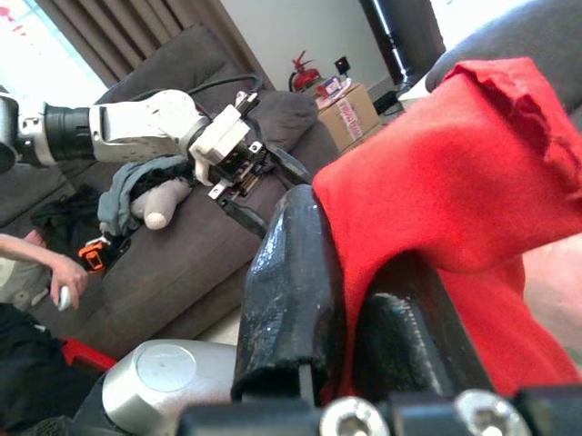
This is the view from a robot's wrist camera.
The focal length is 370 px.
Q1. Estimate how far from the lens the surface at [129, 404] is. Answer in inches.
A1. 12.5 in

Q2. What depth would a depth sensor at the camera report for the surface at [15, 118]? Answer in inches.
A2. 14.7 in

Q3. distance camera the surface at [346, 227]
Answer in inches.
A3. 2.5 in

